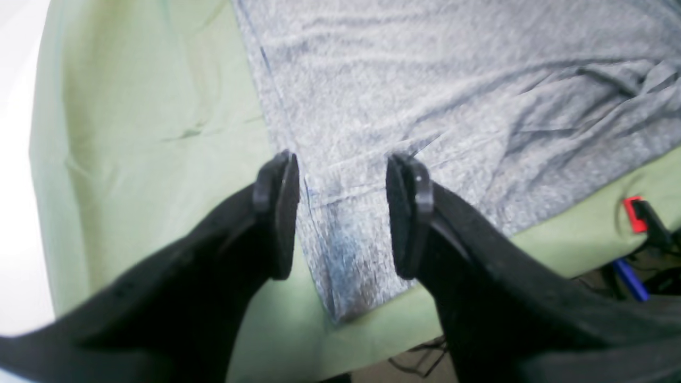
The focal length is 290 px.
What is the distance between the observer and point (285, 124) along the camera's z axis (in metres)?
0.268

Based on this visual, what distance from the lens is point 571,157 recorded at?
27.7cm

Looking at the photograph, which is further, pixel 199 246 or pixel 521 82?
pixel 521 82

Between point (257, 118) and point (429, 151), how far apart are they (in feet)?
0.534

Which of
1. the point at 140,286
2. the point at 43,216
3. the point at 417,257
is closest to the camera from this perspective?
the point at 140,286

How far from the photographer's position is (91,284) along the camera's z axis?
8.86 inches

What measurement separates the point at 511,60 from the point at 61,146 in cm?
42.9

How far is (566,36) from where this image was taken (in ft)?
1.007

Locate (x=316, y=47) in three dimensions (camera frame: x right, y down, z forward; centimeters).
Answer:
(-2.9, -14.6, 28.6)

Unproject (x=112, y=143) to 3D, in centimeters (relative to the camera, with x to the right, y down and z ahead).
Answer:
(-20.3, -4.4, 24.9)

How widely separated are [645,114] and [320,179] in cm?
33.3

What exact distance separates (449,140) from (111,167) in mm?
301

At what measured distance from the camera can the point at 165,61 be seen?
271mm

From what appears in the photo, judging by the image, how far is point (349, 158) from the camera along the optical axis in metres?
0.264

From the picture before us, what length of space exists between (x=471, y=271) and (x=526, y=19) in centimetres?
35.4

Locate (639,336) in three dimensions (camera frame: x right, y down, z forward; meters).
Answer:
(0.046, 0.022, 0.044)

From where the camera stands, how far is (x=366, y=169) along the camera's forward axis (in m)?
0.261

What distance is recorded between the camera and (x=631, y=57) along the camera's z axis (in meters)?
0.304

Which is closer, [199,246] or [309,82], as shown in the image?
[199,246]

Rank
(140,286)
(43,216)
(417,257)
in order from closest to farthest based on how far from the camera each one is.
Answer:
(140,286), (417,257), (43,216)

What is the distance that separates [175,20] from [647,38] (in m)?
0.505

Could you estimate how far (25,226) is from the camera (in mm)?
241

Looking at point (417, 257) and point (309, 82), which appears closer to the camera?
point (417, 257)
